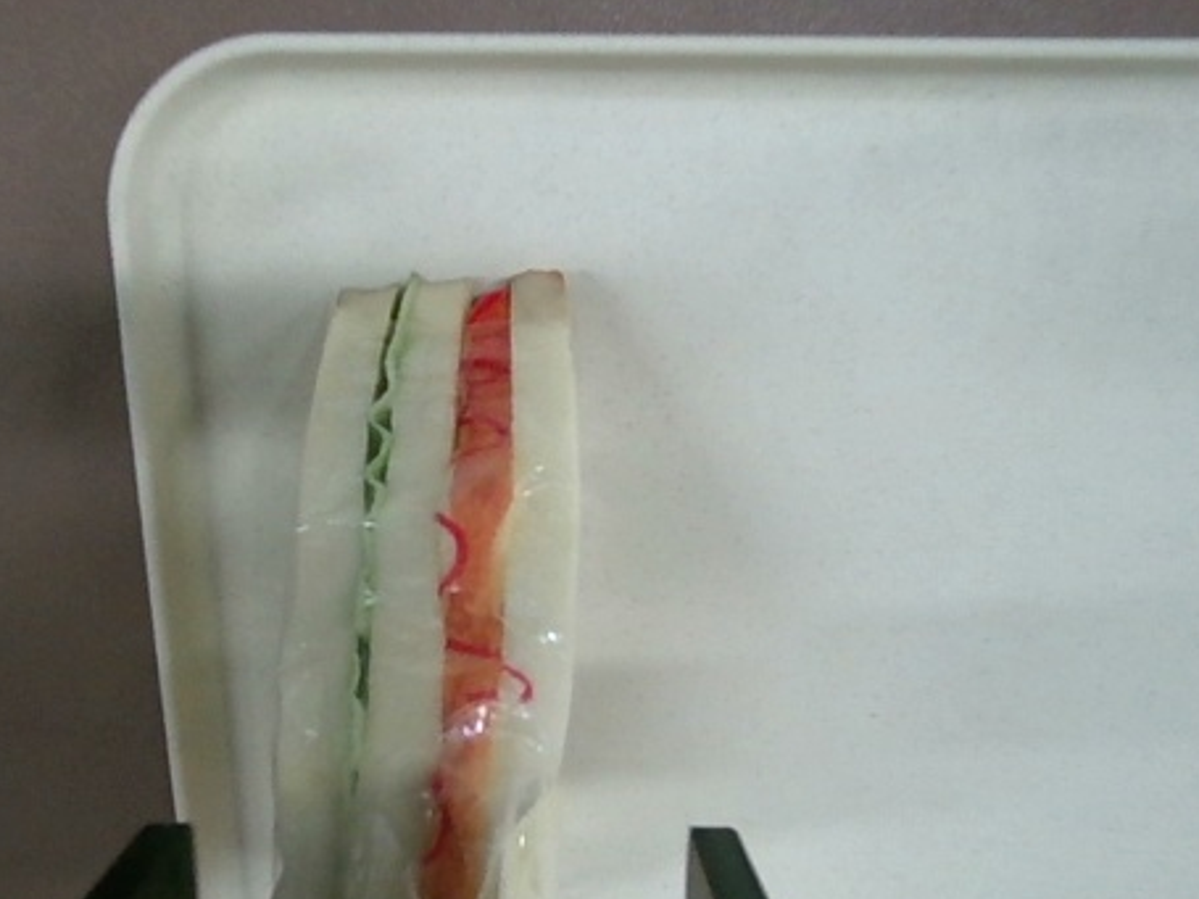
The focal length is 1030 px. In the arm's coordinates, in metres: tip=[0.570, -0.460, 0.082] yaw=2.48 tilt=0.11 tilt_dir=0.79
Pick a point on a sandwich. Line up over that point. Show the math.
Sandwich: at (438, 618)
Spot straight below the gripper: (447, 852)
Offset right in the image ≈ 0.000 m
Offset up in the image ≈ 0.036 m
Image right, in the arm's axes = (cos(yaw), sin(yaw)) = (cos(2.48), sin(2.48)) = (-0.789, 0.614)
Image up, in the arm's axes = (-sin(yaw), cos(yaw)) = (-0.614, -0.789)
Move = offset right × image right + offset up × image up = 0.000 × (-0.789, 0.614) + 0.036 × (-0.614, -0.789) = (-0.022, -0.028) m
New position = tip + move = (0.570, -0.460) + (-0.022, -0.028) = (0.548, -0.488) m
Distance to move = √((-0.022)² + (-0.028)²) = 0.036 m
Lined up before moving (within 0.02 m)? 0.036 ≥ 0.02, so no
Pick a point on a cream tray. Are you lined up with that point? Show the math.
Cream tray: at (942, 404)
Spot straight below the gripper: (447, 852)
Offset right in the image ≈ 0.101 m
Offset up in the image ≈ 0.059 m
Image right, in the arm's axes = (cos(yaw), sin(yaw)) = (cos(2.48), sin(2.48)) = (-0.789, 0.614)
Image up, in the arm's axes = (-sin(yaw), cos(yaw)) = (-0.614, -0.789)
Move = offset right × image right + offset up × image up = 0.101 × (-0.789, 0.614) + 0.059 × (-0.614, -0.789) = (-0.116, 0.015) m
New position = tip + move = (0.570, -0.460) + (-0.116, 0.015) = (0.454, -0.445) m
Distance to move = √((-0.116)² + 0.015²) = 0.117 m
Lined up (within 0.02 m)? 0.117 ≥ 0.02, so no
